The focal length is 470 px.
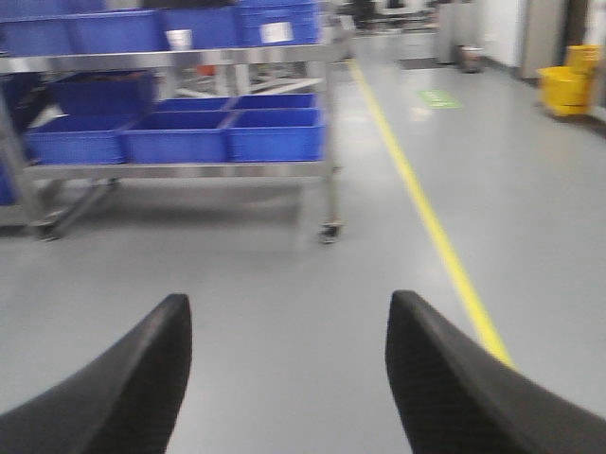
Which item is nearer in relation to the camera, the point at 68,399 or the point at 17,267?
the point at 68,399

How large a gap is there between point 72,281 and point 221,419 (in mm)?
1034

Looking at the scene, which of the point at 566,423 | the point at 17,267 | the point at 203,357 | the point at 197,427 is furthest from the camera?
the point at 17,267

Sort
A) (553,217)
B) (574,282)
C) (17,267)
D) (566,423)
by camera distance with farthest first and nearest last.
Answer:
(553,217)
(17,267)
(574,282)
(566,423)

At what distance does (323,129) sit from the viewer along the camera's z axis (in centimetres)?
196.2

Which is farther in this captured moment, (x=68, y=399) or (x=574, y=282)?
(x=574, y=282)

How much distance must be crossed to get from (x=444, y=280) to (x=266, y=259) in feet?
2.441

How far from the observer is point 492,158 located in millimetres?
3009

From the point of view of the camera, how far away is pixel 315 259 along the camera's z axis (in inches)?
80.10

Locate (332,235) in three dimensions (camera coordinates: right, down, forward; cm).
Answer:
(17.2, 13.0, 213.6)

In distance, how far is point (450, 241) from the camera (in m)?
2.110

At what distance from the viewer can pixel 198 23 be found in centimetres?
189.8

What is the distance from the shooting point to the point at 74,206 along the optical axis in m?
2.661

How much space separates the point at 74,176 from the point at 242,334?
107.9 centimetres

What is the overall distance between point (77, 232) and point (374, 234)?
4.894 feet

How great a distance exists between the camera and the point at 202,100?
252.3 centimetres

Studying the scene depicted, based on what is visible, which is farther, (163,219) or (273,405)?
(163,219)

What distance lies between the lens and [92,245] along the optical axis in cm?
225.3

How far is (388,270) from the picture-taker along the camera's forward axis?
193.5 cm

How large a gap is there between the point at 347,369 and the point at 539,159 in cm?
217.7

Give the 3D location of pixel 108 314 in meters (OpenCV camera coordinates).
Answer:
(-0.703, 0.406, 1.768)

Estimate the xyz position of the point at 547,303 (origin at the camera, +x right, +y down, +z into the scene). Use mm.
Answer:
(903, 346, 1696)

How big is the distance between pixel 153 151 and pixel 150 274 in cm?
53.6
